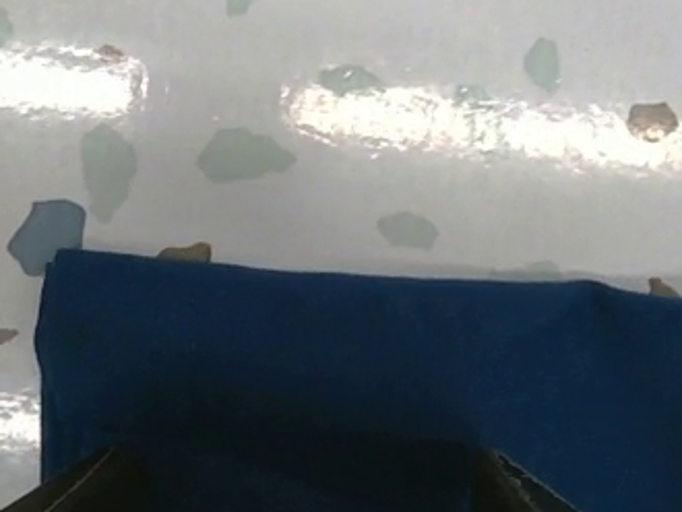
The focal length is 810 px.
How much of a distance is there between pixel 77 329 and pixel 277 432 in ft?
0.139

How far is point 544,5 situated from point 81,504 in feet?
0.392

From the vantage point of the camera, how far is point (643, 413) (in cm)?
16.0

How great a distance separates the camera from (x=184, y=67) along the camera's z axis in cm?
14.9

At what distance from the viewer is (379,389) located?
0.510 feet

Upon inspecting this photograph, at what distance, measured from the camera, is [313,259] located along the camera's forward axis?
0.506ft

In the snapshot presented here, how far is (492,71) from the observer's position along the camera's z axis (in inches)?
6.10

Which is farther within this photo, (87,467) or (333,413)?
(333,413)

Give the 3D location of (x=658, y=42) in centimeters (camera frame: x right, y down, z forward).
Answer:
(6.1, -4.1, 15.8)

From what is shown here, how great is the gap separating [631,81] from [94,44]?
0.100m

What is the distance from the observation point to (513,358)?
158mm

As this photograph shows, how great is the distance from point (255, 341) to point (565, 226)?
0.064 metres

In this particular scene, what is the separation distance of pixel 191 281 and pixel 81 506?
49mm

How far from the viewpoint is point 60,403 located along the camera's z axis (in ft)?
0.492

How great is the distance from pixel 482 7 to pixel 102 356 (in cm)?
9.6

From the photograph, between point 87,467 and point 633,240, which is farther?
point 633,240

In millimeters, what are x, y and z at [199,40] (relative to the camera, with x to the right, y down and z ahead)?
(-25, -38, 149)

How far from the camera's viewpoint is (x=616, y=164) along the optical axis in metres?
0.159

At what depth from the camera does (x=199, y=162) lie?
15.1 centimetres

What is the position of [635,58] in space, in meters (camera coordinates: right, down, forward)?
(0.056, -0.037, 0.157)

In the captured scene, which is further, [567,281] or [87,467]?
[567,281]
